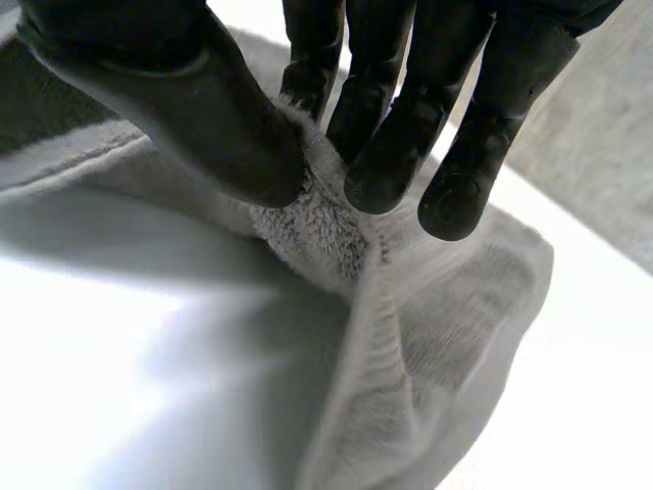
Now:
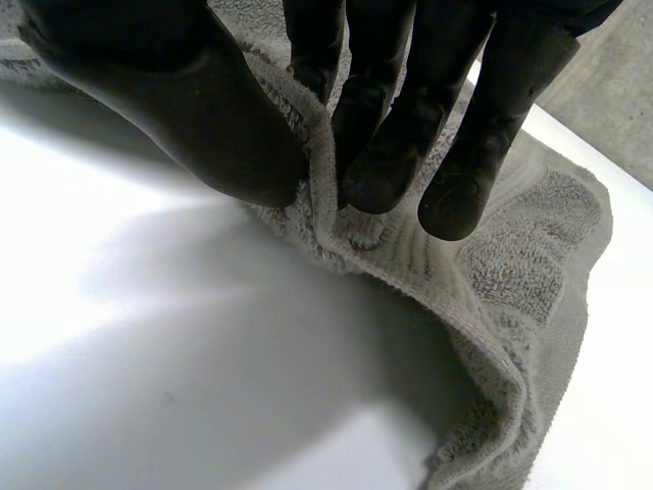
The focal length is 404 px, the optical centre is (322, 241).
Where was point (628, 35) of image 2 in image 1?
[568, 96]
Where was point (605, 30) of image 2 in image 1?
[549, 90]
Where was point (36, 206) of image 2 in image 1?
out of view
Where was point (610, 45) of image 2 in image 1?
[555, 104]
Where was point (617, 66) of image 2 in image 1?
[563, 123]
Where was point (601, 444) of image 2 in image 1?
out of view
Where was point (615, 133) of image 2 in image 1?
[567, 183]
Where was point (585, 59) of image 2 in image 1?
[537, 115]
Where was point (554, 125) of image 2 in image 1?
[511, 176]
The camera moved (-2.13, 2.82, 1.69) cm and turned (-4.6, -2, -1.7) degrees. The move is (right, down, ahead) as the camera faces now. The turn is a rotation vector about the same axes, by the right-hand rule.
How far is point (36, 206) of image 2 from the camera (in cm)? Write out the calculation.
Match in image 1: out of view, so can't triangulate
Depth by eye ≈ 15.2 cm
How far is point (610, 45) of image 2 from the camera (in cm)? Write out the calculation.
Match in image 1: (555, 104)
Lens distortion: small
Without the rotation = (555, 104) rotated by (4.6, 2, 1.7) degrees = (587, 71)
Disparity in y = 71 - 45 = 26 px
Pixels from centre = 71 - 241 = -170 px
Depth = (focal length × move down - pixels from centre × move ahead) / disparity = (404 × 2.82 - (-170) × 1.69) / 26 = (1139.28 - (-287.3)) / 26 = 1426.58 / 26 = 54.9 cm
